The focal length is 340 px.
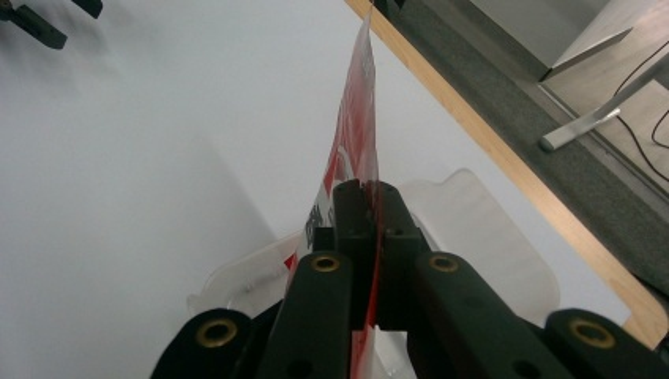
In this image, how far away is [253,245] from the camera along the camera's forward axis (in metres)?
0.322

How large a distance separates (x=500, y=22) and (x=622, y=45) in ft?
2.734

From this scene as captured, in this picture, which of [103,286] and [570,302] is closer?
[103,286]

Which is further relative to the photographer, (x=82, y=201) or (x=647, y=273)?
(x=647, y=273)

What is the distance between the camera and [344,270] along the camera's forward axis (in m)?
0.071

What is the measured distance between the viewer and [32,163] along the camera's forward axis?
0.321m

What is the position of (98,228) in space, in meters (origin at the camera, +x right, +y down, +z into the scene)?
(-0.211, 0.035, 0.305)

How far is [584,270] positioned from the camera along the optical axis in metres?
0.381

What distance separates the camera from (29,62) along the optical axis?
14.65 inches

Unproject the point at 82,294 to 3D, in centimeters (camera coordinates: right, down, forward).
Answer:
(-20.5, 8.6, 27.8)

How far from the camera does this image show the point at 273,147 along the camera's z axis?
1.238 feet

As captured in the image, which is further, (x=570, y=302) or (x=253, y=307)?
(x=570, y=302)

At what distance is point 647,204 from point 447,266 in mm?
1771

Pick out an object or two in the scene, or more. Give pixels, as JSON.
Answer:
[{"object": "thin pouch", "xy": [357, 149]}]

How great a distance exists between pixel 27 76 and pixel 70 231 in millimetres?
195

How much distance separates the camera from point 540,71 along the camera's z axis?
5.153 ft

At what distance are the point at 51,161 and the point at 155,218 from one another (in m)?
0.117

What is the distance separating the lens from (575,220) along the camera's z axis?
0.416 meters
